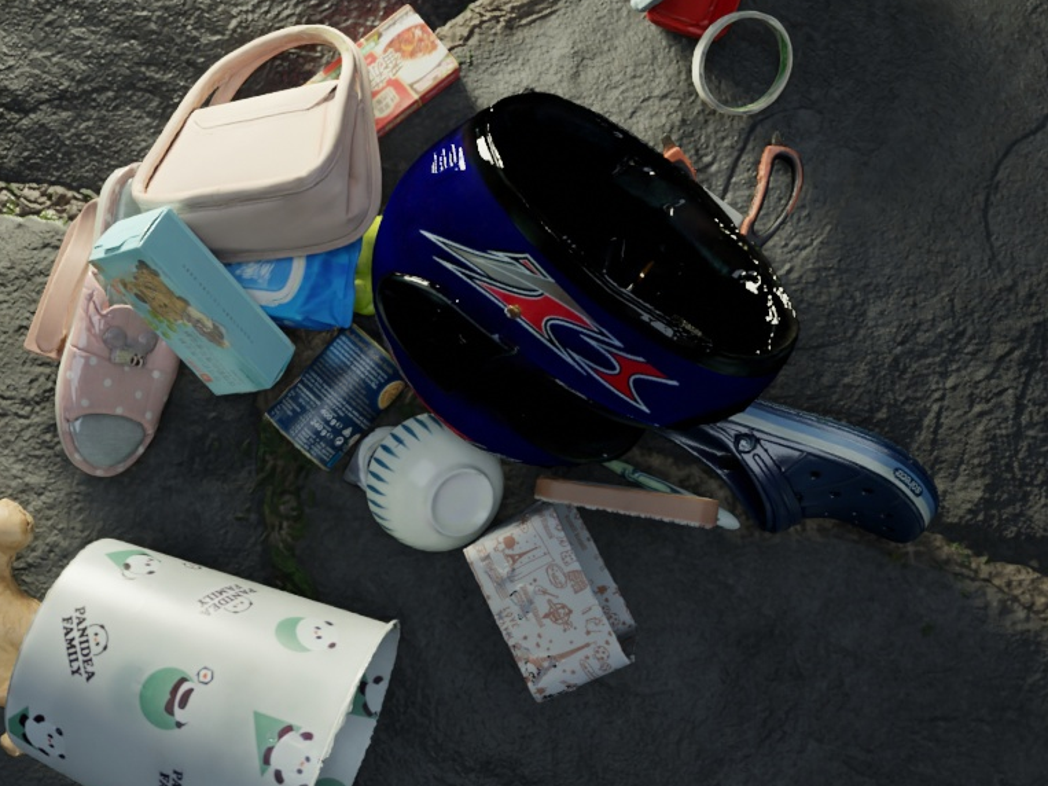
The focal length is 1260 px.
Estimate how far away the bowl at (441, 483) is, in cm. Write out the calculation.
Opposite edges: (372, 452), (489, 525)
Real span across the view: about 11.4 cm
Apparent span = sqrt((489 - 372)^2 + (525 - 452)^2) = 138 px
Depth = focal length * real span / apparent span = 1260 * 11.4 / 138 = 104.1 cm
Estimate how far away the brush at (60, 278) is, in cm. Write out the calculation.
Opposite edges: (93, 199), (41, 356)
Real span across the view: about 14.5 cm
Apparent span = sqrt((93 - 41)^2 + (356 - 199)^2) = 165 px
Depth = focal length * real span / apparent span = 1260 * 14.5 / 165 = 110.7 cm
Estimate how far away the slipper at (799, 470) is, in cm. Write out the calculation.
Opposite edges: (662, 432), (939, 507)
Real span across the view: about 23.1 cm
Apparent span = sqrt((939 - 662)^2 + (507 - 432)^2) = 287 px
Depth = focal length * real span / apparent span = 1260 * 23.1 / 287 = 101.4 cm
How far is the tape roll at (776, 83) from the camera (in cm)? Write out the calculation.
Opposite edges: (741, 10), (741, 116)
Real span across the view: about 9.0 cm
Apparent span = 116 - 10 = 106 px
Depth = focal length * real span / apparent span = 1260 * 9.0 / 106 = 107.0 cm
